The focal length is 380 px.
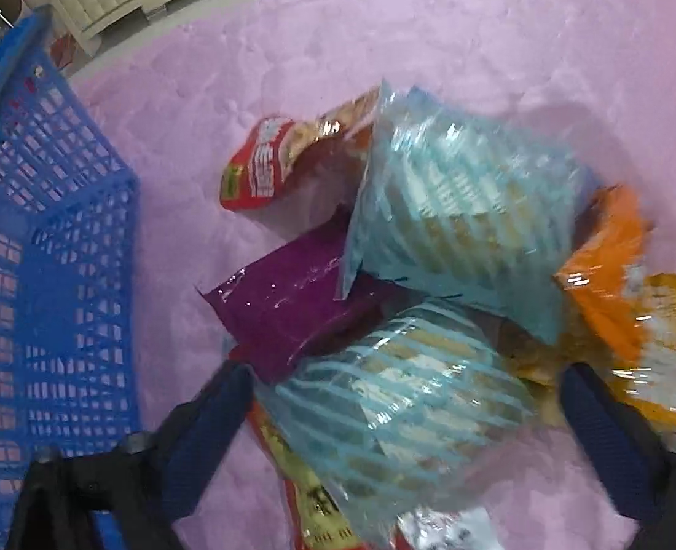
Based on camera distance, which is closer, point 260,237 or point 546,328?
point 546,328

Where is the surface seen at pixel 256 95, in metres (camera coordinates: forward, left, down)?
(0.189, 0.048, -0.097)

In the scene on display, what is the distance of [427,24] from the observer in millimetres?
184

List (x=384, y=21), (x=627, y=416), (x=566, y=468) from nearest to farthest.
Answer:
(x=627, y=416), (x=566, y=468), (x=384, y=21)

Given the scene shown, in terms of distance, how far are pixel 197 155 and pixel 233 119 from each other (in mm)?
27

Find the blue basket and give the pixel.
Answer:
(17, 272)

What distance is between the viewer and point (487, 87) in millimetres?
162

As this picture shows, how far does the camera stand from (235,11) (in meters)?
0.228

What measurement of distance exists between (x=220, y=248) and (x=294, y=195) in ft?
0.132

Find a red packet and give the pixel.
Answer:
[281, 161]

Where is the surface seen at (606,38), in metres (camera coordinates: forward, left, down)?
(0.159, -0.164, -0.152)

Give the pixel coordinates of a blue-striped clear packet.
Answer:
(398, 395)

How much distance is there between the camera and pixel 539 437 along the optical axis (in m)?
0.113

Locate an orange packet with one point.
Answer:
(607, 284)

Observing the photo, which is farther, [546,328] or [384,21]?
[384,21]

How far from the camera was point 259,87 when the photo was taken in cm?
19.1

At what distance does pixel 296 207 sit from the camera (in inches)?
6.32

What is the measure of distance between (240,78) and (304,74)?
0.136 feet

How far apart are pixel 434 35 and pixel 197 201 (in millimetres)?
158

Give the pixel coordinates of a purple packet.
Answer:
(300, 296)

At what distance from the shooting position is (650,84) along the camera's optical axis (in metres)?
0.144

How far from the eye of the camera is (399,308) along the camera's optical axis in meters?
0.132
